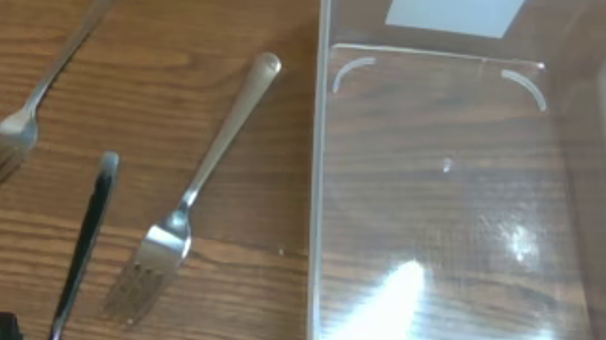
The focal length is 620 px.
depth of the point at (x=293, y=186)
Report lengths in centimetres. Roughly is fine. The depth is 37cm.
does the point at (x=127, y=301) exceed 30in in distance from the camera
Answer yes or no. No
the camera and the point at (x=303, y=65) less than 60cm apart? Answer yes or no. Yes
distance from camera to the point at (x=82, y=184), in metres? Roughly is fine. 0.36m or so.
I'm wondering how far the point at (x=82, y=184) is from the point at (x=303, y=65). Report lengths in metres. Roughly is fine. That's roughly 0.16m.
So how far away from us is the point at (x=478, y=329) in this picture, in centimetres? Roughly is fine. Maybe 35cm.
